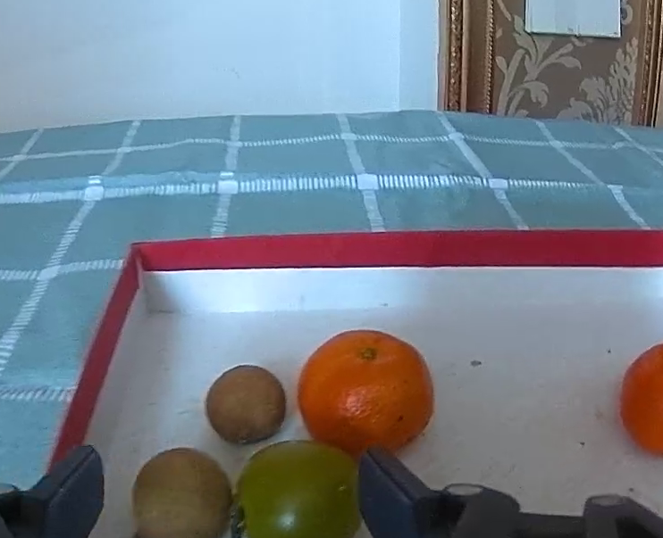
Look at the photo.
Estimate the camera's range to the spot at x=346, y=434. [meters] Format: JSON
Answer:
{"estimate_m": 0.200}
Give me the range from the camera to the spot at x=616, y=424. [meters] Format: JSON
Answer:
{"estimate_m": 0.235}
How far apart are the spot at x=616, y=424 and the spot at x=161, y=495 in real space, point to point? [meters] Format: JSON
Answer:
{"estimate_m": 0.169}
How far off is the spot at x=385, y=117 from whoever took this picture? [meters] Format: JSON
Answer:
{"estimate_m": 0.575}
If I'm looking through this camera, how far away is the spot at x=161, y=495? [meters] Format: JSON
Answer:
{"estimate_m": 0.172}
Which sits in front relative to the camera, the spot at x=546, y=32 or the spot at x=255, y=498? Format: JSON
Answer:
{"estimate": "spot at x=255, y=498"}
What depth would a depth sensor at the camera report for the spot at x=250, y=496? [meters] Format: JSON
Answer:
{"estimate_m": 0.167}
